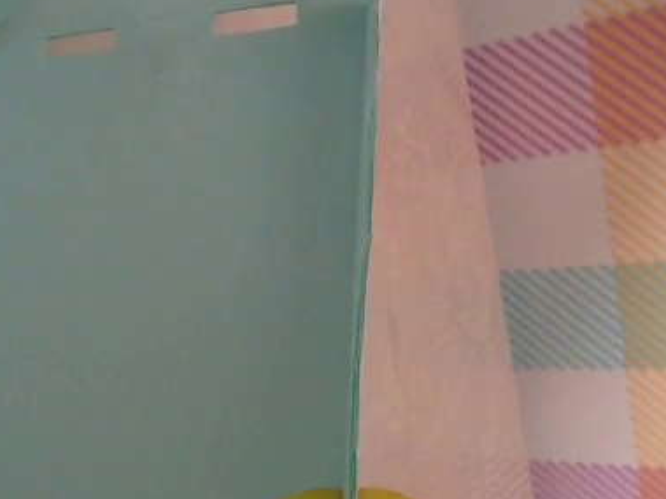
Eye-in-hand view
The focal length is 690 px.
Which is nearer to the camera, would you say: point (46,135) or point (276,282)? Between point (46,135) and point (276,282), the one that comes first in depth is point (276,282).
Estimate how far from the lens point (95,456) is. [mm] Point (95,456) is at a depth of 140 mm.
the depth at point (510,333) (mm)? Point (510,333) appears at a camera distance of 566 mm.
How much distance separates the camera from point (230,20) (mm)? Measured from the camera, point (230,20) is 153 mm away.
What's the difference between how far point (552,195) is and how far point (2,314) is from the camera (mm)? Point (552,195) sits deeper in the scene than point (2,314), by 362 mm.
